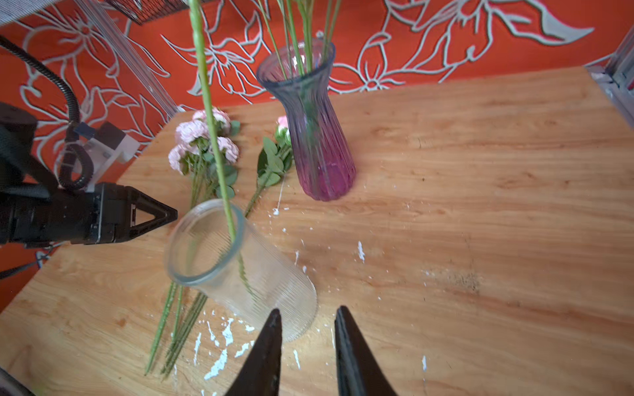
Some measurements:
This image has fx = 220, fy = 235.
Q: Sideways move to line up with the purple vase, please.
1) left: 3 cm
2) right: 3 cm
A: 2
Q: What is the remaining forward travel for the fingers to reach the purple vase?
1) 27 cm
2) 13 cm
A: 1
